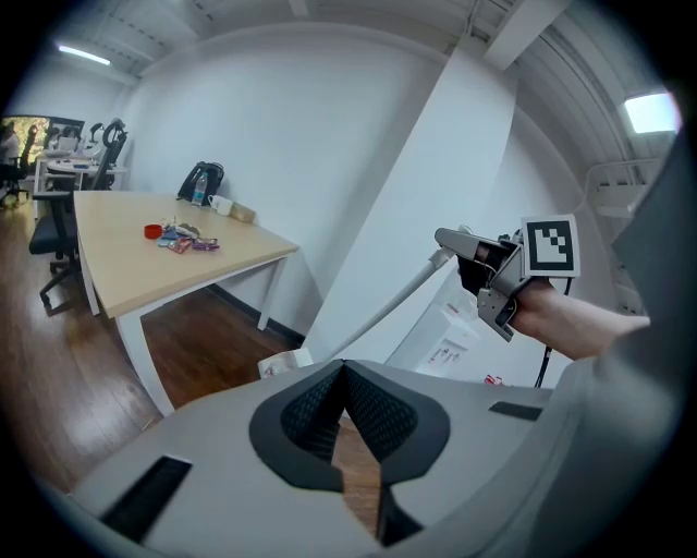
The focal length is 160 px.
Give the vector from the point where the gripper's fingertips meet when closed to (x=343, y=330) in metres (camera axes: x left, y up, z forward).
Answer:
(0.016, -0.290, 0.842)

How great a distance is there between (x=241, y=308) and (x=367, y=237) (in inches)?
48.50

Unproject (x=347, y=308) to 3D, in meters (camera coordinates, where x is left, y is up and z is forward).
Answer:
(-0.018, -0.200, 0.914)

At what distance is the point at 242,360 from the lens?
91.3 cm

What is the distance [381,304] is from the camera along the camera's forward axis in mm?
890

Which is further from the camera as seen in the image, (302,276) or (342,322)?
(302,276)

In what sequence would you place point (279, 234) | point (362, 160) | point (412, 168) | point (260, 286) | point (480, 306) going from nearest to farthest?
1. point (480, 306)
2. point (412, 168)
3. point (362, 160)
4. point (279, 234)
5. point (260, 286)

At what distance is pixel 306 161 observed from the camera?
3.184 ft

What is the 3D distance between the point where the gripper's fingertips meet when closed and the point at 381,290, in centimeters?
78.5

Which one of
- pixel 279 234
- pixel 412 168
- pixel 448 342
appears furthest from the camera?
pixel 279 234

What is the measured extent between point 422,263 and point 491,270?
0.68m

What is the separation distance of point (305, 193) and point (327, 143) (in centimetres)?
37.9

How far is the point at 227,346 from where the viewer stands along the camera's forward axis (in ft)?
3.07

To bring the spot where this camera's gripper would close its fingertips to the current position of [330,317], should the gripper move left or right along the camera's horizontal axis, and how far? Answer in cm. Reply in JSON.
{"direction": "left", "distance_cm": 9.2}

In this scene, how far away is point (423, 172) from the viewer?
0.70m

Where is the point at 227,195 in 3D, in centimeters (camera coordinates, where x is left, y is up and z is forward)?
(93.7, 62.3, 106.8)

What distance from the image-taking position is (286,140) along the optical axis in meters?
0.94

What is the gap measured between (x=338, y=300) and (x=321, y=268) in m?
0.32

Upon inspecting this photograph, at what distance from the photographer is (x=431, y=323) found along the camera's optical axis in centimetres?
99.7

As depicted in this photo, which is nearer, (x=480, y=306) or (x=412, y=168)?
(x=480, y=306)

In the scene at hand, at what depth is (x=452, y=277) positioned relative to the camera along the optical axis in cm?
103.0

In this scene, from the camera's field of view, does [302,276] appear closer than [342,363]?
No

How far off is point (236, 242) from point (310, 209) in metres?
0.55

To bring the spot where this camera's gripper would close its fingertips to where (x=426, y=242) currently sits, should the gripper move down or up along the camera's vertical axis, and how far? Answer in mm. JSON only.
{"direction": "up", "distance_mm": 215}

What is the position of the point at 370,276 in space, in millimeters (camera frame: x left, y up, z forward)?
(-137, -13, 856)

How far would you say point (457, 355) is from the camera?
34.69 inches

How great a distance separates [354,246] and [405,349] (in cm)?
85.9
